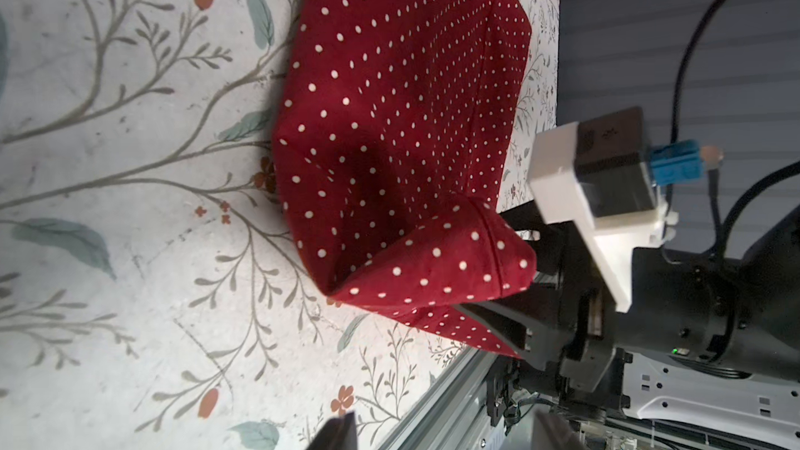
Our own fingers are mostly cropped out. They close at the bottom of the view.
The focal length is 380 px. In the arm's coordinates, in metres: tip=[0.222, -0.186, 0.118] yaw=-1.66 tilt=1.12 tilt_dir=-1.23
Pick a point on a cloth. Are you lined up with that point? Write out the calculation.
Cloth: at (413, 38)
Going straight down, the gripper lands at: (198, 352)
Error right in the picture ≈ 0.137 m
Error up in the picture ≈ 0.151 m
Picture right, in the arm's axes = (cos(yaw), sin(yaw)) = (cos(-1.66), sin(-1.66)) = (-0.089, -0.996)
Picture up, in the arm's axes = (-sin(yaw), cos(yaw)) = (0.996, -0.089)
Move = error right * picture right + error up * picture up = 0.137 * (-0.089, -0.996) + 0.151 * (0.996, -0.089) = (0.138, -0.150) m
Goal = tip + move = (0.222, -0.186) + (0.138, -0.150) = (0.360, -0.336) m
Length of the move = sqrt(0.138^2 + (-0.150)^2) = 0.204 m
Lined up (within 0.02 m)? 0.204 >= 0.02, so no
